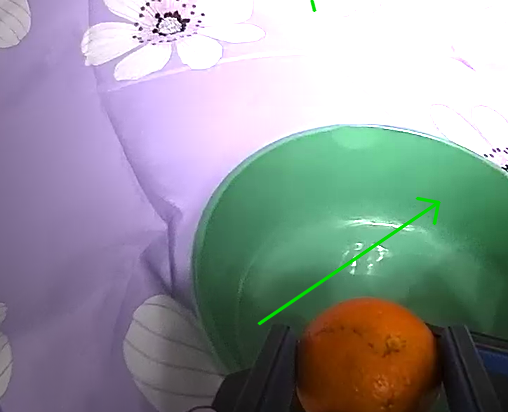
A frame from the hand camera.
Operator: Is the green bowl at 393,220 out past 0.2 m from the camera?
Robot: Yes
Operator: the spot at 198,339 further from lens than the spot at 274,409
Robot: Yes
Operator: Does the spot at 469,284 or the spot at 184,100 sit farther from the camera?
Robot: Ranking the spot at 469,284 and the spot at 184,100 by depth, the farther comes out as the spot at 184,100.
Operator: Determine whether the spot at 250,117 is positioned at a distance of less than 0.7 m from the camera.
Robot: Yes
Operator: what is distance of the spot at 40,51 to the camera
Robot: The scene depth at the spot at 40,51 is 0.448 m.
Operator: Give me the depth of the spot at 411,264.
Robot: The image puts the spot at 411,264 at a depth of 0.280 m.
